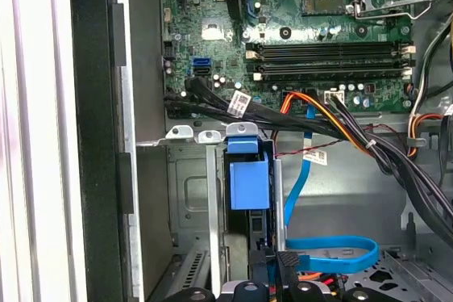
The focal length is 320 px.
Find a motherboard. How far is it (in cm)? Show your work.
Position in the image: (261, 23)
Endpoints: (164, 28), (411, 28)
Apparent span = 411 - 164 = 247 px
Actual span ≈ 24.5 cm
Depth = focal length * actual span / apparent span = 320 * 24.5 / 247 = 31.7 cm
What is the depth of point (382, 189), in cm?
33.9
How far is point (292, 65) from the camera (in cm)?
31.2
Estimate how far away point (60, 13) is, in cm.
16.3
